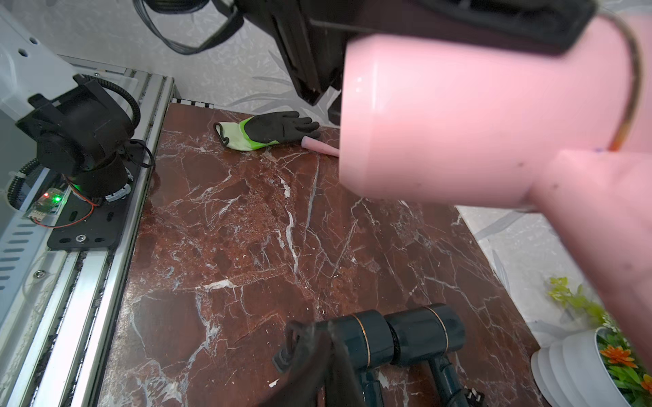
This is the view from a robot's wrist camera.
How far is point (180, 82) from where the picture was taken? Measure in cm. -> 56.0
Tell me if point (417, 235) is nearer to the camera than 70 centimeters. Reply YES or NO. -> YES
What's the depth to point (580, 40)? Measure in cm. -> 6.5
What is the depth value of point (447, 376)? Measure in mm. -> 322
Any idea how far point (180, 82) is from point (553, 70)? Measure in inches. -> 27.0
